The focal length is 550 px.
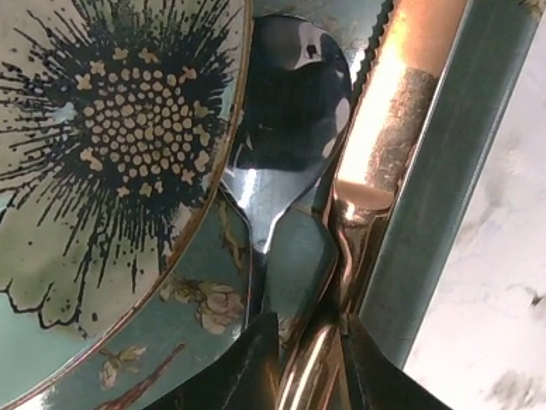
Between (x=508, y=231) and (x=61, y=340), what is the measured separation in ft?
0.426

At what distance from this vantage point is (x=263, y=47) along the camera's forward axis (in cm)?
12.6

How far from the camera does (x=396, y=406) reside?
8.2 cm

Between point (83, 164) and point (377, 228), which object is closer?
point (83, 164)

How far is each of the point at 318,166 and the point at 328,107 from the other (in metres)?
0.016

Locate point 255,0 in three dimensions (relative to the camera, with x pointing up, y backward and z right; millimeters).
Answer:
(48, -137, -4)

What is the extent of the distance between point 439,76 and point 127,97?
0.257 ft

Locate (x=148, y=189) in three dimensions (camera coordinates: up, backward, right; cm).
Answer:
(0.3, -12.6, -2.7)

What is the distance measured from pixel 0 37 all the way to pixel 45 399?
0.304 feet

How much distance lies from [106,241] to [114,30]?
4.5 centimetres

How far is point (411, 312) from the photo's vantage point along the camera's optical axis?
15.0 cm

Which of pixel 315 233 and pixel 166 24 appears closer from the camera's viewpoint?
pixel 166 24

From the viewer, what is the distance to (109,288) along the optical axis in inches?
5.00

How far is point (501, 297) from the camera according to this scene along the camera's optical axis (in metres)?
0.173

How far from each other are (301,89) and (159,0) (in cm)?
3.6

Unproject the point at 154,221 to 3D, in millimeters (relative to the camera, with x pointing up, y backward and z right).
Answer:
(-4, -125, -26)

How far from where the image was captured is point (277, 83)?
131mm

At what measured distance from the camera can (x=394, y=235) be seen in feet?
0.505

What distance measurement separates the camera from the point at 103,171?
129mm

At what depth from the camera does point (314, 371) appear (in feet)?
0.534

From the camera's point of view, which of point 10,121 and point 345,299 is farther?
point 345,299
